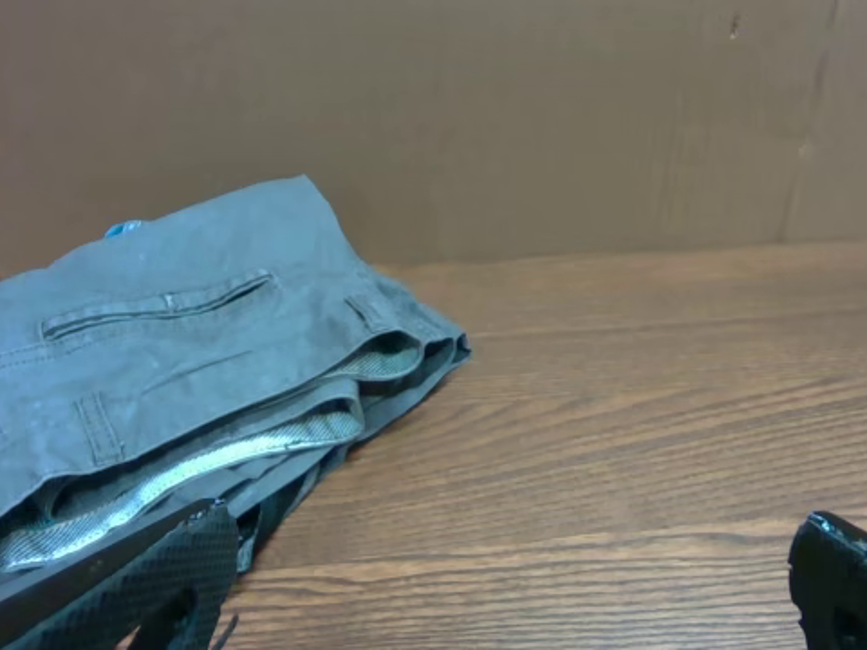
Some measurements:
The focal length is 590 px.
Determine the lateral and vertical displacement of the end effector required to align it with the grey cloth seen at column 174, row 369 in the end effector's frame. Left: 7.5 inches / down: 3.6 inches.
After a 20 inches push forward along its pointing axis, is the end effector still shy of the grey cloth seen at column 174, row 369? No.
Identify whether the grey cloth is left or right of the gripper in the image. Left.
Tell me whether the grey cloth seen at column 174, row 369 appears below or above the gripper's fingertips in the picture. Above.
